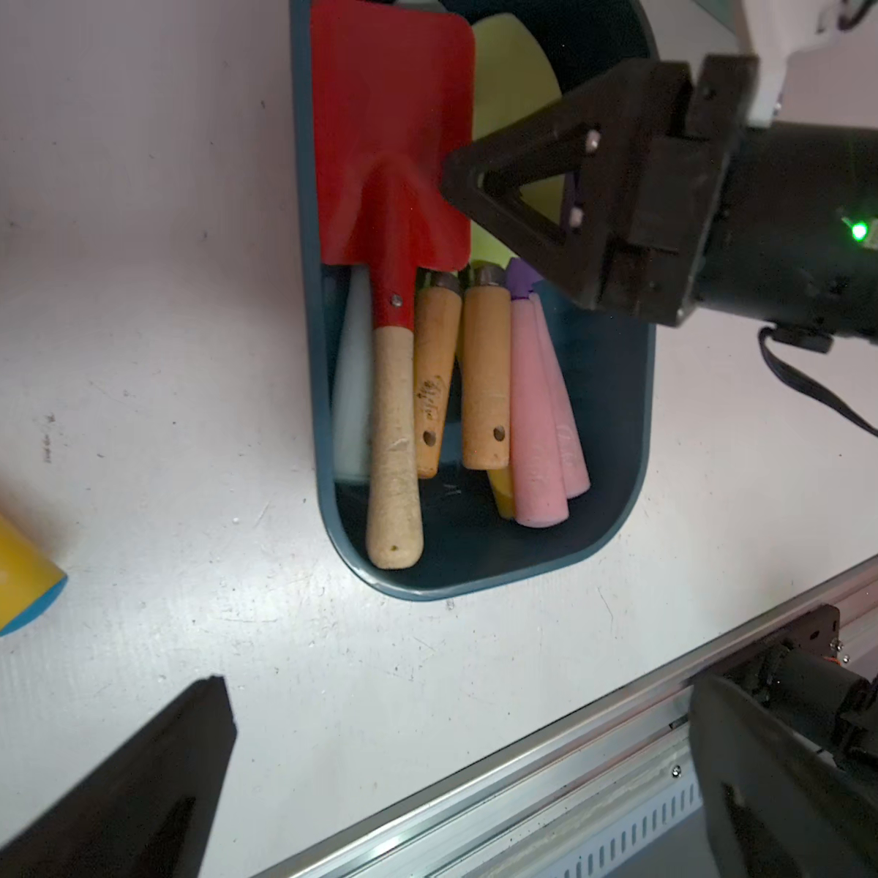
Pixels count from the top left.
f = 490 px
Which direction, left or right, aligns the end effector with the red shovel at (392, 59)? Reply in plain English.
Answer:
The red shovel at (392, 59) lies to the gripper's left.
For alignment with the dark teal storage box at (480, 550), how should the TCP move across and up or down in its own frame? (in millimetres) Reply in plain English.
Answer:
The sideways and vertical offset from the gripper's axis to the dark teal storage box at (480, 550) is 11 mm to the right and 60 mm down.
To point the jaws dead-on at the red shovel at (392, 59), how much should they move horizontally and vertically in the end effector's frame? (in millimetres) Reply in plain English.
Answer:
To center the red shovel at (392, 59) on the tool axis, the gripper moves 24 mm to the left and 122 mm up.
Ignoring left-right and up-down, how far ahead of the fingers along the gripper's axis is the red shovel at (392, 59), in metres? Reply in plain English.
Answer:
The red shovel at (392, 59) lies ahead of the gripper tips, along the gripper axis, by 0.165 m.
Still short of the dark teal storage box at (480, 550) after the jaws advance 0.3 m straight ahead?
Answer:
No.
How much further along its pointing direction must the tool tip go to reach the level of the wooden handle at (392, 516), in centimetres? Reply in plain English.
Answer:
Depth-wise, along the approach, the wooden handle at (392, 516) lies in front of the fingers by 9.1 cm.
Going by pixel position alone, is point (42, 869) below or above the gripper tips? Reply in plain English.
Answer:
Point (42, 869) appears below the gripper tips in the picture.
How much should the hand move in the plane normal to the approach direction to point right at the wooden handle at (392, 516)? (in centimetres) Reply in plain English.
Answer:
The alignment correction needed for the wooden handle at (392, 516) in the gripper frame is 2.4 cm to the left and 2.3 cm down.
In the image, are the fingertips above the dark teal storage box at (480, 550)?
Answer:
No.
